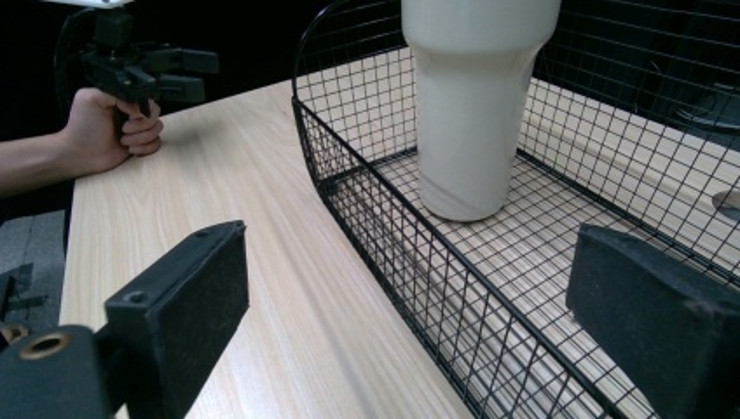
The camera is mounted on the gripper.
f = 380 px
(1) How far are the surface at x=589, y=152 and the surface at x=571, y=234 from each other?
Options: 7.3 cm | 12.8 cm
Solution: 12.8 cm
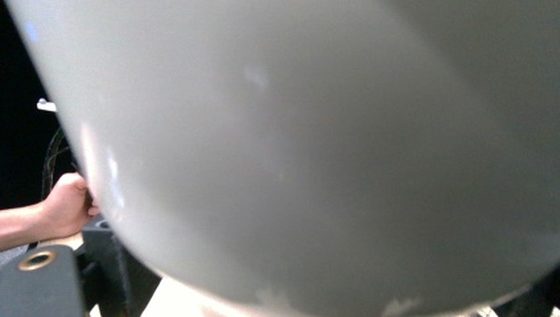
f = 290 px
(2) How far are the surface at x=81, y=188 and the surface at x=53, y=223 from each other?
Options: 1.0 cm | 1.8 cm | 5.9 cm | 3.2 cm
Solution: 5.9 cm
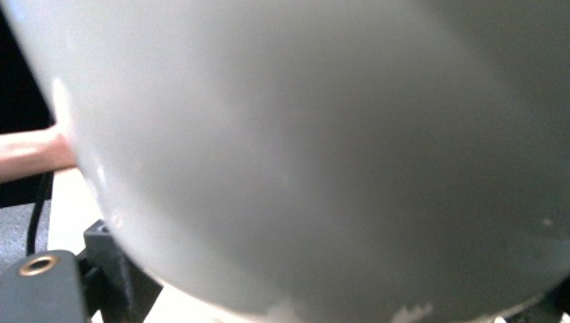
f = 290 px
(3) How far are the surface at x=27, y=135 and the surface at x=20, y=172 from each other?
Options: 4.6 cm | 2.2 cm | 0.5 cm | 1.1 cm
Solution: 4.6 cm
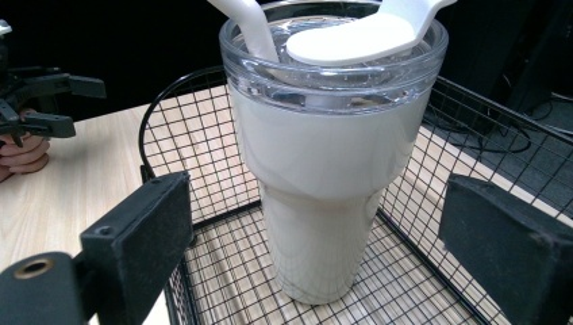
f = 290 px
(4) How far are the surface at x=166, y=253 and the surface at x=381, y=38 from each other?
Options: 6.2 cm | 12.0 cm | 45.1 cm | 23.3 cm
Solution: 12.0 cm
